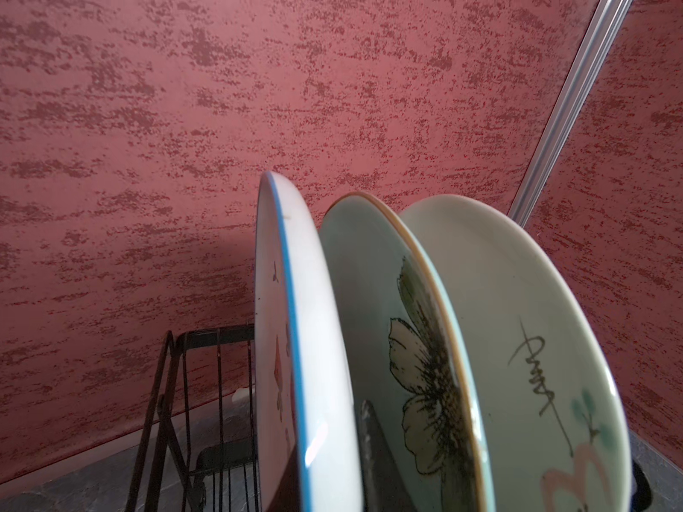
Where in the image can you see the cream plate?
(510,310)

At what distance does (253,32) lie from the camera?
25.0 centimetres

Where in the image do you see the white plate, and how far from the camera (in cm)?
(314, 332), 7.5 cm

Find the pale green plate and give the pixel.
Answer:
(368, 310)

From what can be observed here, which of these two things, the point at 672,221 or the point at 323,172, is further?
the point at 672,221

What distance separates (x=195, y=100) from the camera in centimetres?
25.4

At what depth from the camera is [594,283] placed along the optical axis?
0.577m

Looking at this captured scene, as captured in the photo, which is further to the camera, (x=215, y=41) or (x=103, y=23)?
(x=215, y=41)

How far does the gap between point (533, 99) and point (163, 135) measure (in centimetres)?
58.3

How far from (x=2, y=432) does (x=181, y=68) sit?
41.7cm

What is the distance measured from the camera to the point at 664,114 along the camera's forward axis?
1.524 ft

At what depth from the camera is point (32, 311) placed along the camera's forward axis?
0.896 ft

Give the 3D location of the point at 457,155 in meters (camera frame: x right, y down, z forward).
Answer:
(0.190, -0.153, 0.472)

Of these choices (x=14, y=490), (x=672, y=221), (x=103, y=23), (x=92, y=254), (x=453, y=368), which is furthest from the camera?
(x=672, y=221)

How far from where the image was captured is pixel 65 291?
27.8 cm

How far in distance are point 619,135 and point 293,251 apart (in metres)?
0.693

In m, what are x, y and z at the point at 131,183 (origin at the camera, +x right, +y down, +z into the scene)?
(-0.191, -0.062, 0.260)

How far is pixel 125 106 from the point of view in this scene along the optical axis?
23.2 centimetres

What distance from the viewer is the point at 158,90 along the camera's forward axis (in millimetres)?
238

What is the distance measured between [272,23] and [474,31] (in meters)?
0.271
